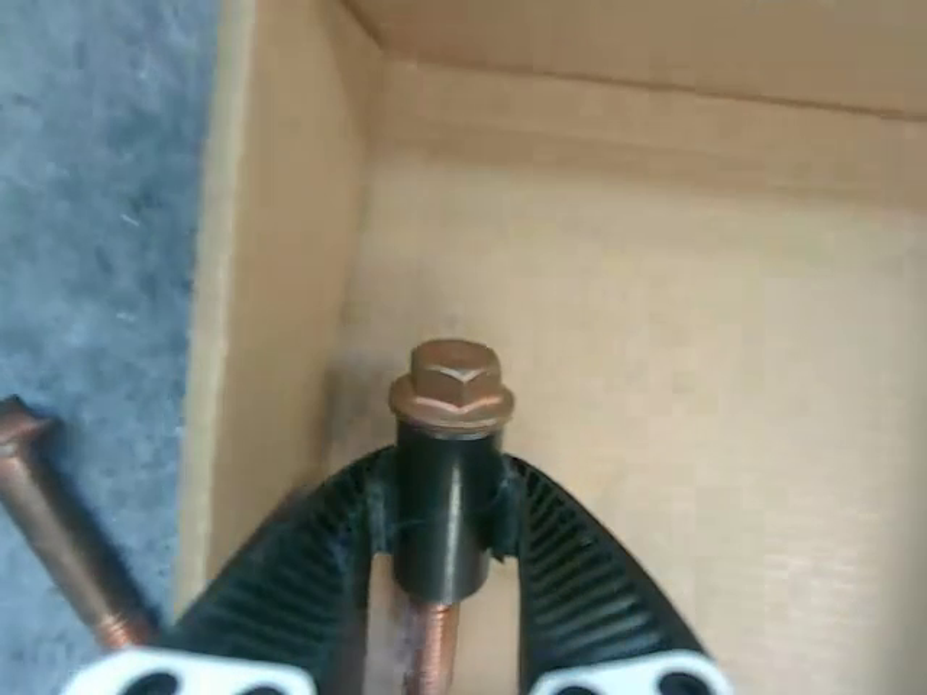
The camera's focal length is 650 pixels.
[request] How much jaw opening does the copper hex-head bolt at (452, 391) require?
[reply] roughly 2 cm
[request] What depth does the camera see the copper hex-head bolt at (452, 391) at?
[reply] roughly 10 cm
